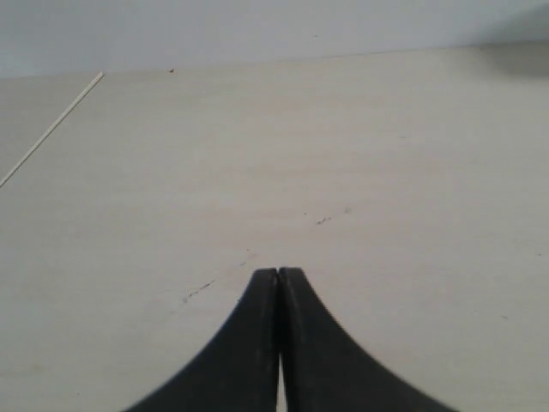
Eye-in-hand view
Say whether pixel column 316, row 87 sits closer to the lens than pixel column 466, row 305 does.
(a) Yes
(b) No
Answer:
b
If I'm looking through this camera, how far away is pixel column 516, row 291?
(a) 0.13 m
(b) 0.29 m
Answer:
b
whats closer to the camera pixel column 123, row 321 or pixel column 220, row 38
(a) pixel column 123, row 321
(b) pixel column 220, row 38
Answer:
a
Which one's further back, pixel column 44, row 204 or pixel column 71, row 14?
(a) pixel column 44, row 204
(b) pixel column 71, row 14
Answer:
b
Distance from pixel column 516, row 291 to pixel column 44, row 204?
(a) 0.42 m
(b) 0.22 m
Answer:
a
Tell me the distance between pixel column 123, row 321 and pixel column 316, row 87.
(a) 0.18 m
(b) 0.38 m
(c) 0.78 m
(d) 1.61 m
Answer:
b
Pixel column 220, row 38 is how far from pixel column 466, row 305?
(a) 0.49 m
(b) 0.11 m
(c) 0.24 m
(d) 0.05 m
Answer:
a
